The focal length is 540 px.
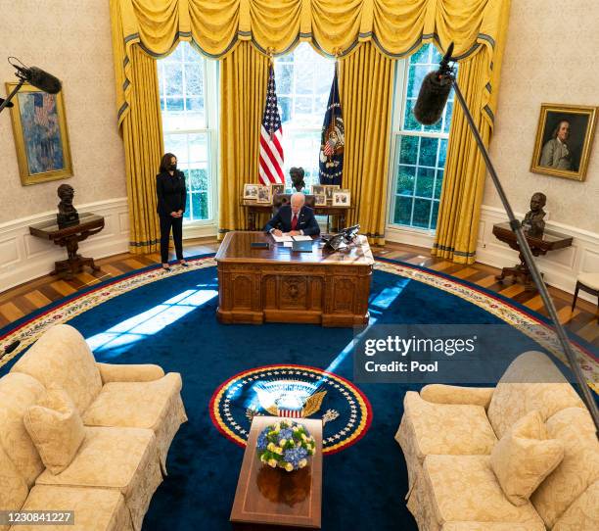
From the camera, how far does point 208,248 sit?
340 inches

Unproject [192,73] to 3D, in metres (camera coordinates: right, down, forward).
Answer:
(-1.67, -2.99, 8.49)

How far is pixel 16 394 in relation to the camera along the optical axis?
10.8 feet

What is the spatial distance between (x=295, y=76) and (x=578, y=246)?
4941 mm

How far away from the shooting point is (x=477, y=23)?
24.2ft

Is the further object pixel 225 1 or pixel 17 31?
pixel 225 1

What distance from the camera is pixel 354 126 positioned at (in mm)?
8656

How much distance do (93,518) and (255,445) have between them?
3.55ft

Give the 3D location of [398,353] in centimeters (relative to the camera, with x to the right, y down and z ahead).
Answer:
(110, 97, 603)

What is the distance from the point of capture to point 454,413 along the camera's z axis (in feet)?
12.9

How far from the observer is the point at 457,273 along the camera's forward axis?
7.91 m

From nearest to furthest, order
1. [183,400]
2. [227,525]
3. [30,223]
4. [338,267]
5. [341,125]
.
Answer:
1. [227,525]
2. [183,400]
3. [338,267]
4. [30,223]
5. [341,125]

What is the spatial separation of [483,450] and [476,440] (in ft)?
0.28

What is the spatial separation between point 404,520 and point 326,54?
6685 mm

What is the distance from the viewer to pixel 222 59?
27.0 ft

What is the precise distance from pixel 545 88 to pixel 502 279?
102 inches

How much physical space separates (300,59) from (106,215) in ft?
12.8

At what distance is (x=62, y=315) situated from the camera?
6238mm

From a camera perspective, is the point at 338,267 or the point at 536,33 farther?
the point at 536,33

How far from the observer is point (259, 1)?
7.91 meters

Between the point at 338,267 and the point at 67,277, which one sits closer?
the point at 338,267

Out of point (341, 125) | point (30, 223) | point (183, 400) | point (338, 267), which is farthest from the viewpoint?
point (341, 125)

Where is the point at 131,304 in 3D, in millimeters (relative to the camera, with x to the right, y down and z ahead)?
(-2035, 469, 6598)
